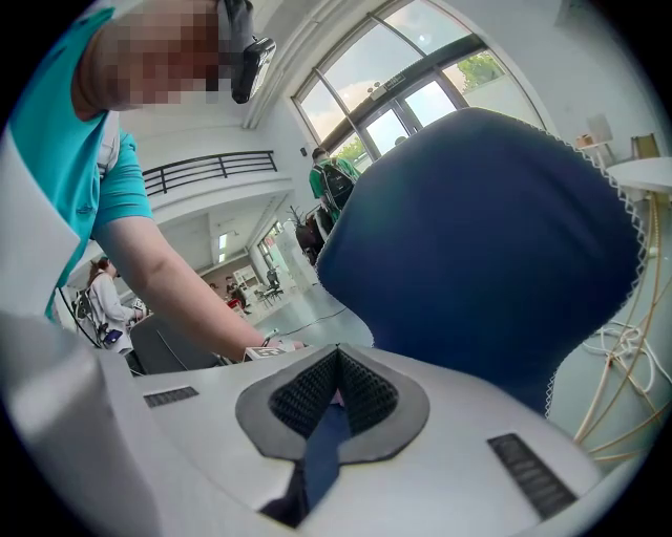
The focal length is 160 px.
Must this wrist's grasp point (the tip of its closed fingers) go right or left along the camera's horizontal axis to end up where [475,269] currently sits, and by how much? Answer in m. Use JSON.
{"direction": "right", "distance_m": 0.162}

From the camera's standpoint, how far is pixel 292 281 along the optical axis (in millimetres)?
5047

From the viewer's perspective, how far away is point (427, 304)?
21.0 cm

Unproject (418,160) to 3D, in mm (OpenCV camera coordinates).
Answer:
(109, -147, 183)

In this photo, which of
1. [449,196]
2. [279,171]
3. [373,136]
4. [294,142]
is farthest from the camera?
[279,171]

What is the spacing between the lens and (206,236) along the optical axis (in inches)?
135.50

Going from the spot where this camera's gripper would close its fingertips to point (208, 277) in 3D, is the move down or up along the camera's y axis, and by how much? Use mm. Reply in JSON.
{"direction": "down", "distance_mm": 372}

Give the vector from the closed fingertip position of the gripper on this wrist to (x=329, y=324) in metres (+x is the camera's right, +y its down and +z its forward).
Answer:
(-0.098, 0.521, 1.383)

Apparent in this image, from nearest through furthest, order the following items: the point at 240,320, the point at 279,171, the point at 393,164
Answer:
the point at 393,164
the point at 240,320
the point at 279,171

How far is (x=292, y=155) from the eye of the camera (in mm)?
2941

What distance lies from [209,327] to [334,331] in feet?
3.94

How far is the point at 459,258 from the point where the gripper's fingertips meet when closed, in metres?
0.17

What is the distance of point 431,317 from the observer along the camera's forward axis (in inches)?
8.26

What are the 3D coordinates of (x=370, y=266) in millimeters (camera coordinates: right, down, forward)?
(53, 1, 275)

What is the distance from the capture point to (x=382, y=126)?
2.01 m

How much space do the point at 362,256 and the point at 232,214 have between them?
13.980 ft

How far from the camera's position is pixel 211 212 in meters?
2.57

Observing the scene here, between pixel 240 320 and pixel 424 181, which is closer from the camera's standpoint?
pixel 424 181

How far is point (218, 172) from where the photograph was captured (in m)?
2.42

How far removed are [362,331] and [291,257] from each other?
3.11m

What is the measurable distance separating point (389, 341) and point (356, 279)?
0.15 m

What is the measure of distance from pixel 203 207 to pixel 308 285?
2790 mm

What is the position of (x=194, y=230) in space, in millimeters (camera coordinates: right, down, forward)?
(-3416, -848, 2895)

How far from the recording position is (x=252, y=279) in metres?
6.07

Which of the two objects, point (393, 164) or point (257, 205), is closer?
point (393, 164)

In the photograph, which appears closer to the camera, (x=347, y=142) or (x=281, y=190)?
(x=347, y=142)

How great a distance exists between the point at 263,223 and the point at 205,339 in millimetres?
5194
